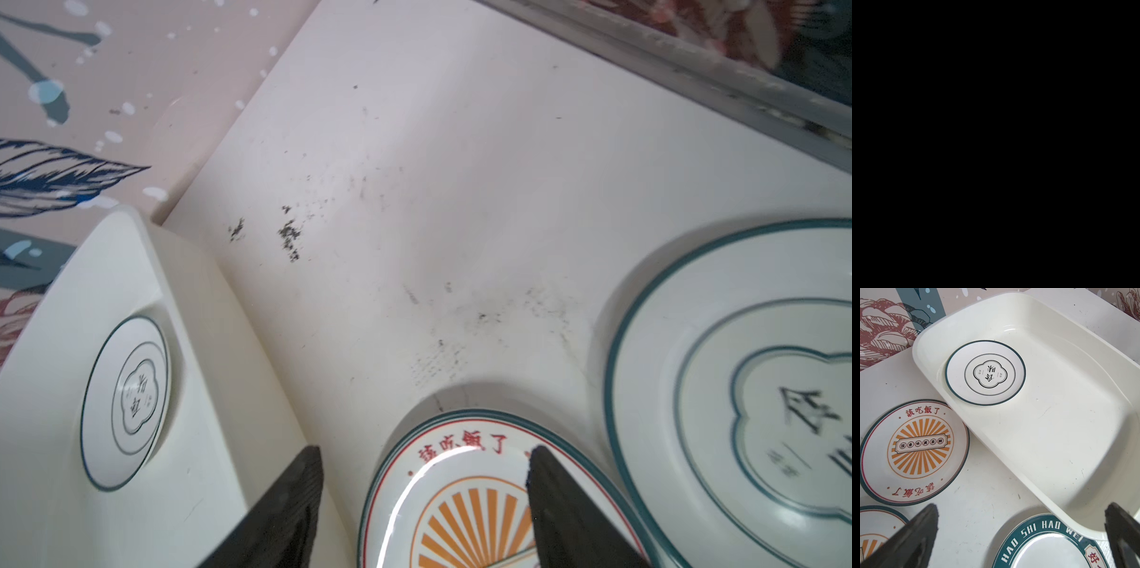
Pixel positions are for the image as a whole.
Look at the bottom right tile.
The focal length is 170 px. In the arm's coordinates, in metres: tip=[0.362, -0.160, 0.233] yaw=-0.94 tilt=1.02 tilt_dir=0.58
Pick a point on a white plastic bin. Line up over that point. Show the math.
White plastic bin: pixel (1068, 428)
Where the gripper would land: (1007, 521)
Offset right in the picture ≈ 0.124 m
Offset up in the picture ≈ 0.158 m
Picture right, in the arm's axes = (cos(yaw), sin(yaw)) = (cos(-0.94), sin(-0.94)) = (0.590, -0.808)
Picture up, in the arm's axes = (-sin(yaw), cos(yaw)) = (0.808, 0.590)
Move = offset right * picture right + offset up * picture up = 0.124 * (0.590, -0.808) + 0.158 * (0.808, 0.590) = (0.201, -0.007) m
New position = tip + move = (0.362, -0.160) + (0.201, -0.007) = (0.563, -0.167) m
Distance to move = sqrt(0.201^2 + (-0.007)^2) = 0.201 m
Lined up before moving (within 0.02 m)? 0.201 >= 0.02, so no
